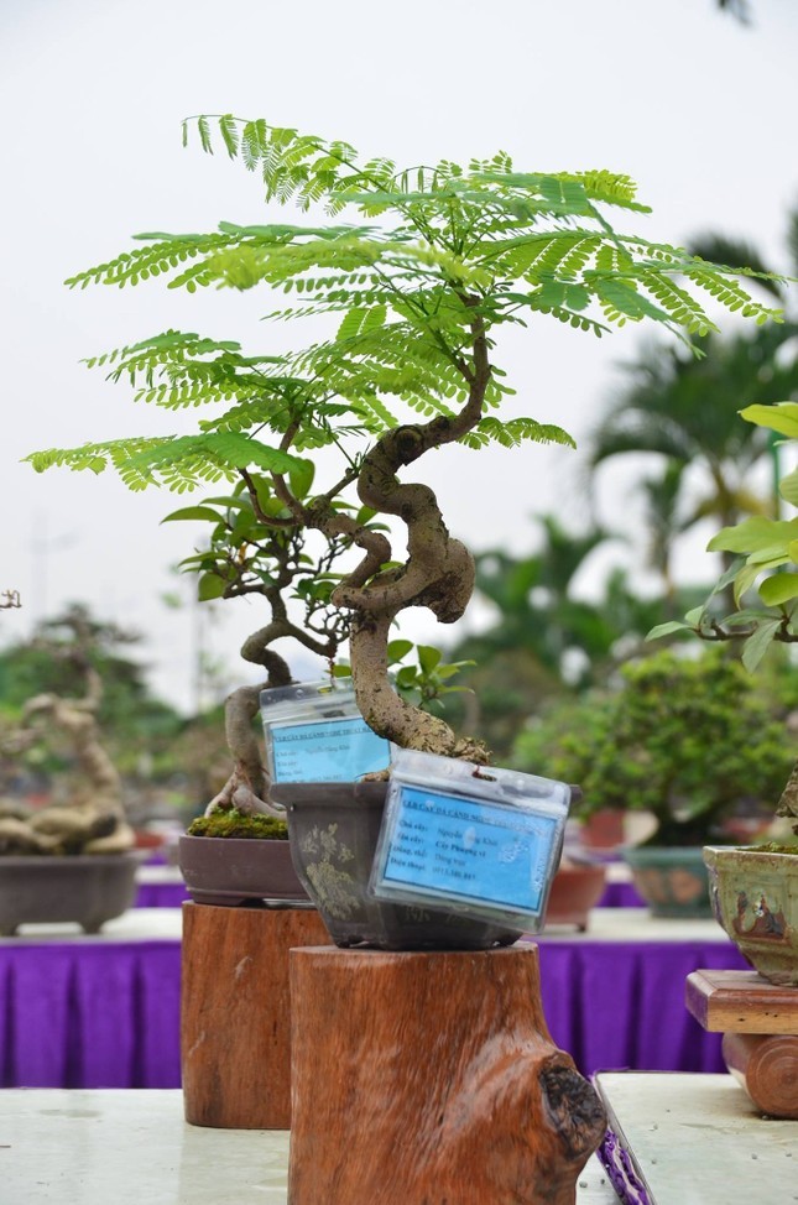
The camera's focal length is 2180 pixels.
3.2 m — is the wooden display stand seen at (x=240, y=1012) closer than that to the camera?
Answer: Yes
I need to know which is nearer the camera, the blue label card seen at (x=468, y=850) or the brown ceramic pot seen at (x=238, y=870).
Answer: The blue label card
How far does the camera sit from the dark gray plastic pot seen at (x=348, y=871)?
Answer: 1.19 m
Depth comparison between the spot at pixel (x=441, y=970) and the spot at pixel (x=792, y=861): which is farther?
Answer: The spot at pixel (x=792, y=861)
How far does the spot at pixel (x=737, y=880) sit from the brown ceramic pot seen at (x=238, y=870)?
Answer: 0.34 m
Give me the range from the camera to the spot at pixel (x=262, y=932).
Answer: 1.41 m
